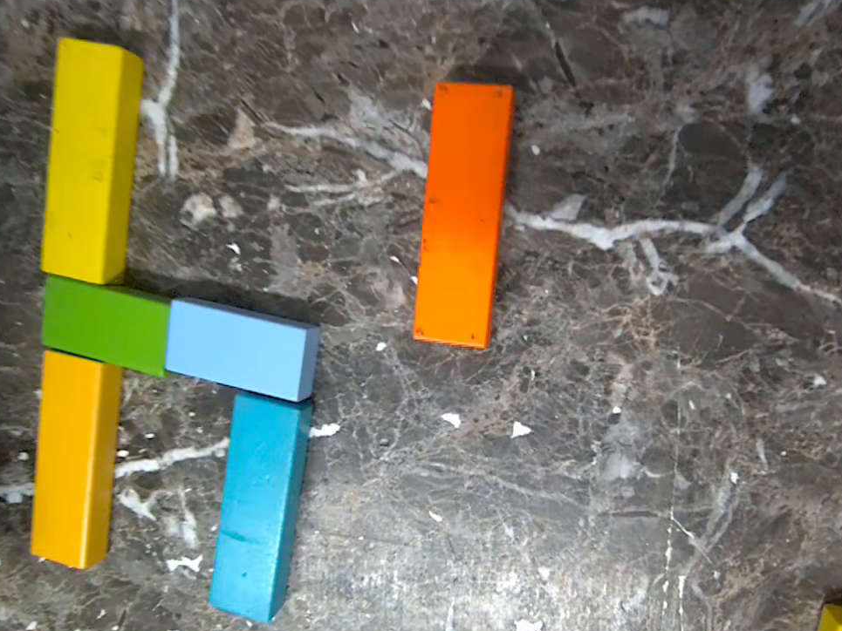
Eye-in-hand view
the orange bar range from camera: 220 mm
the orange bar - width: 30 mm
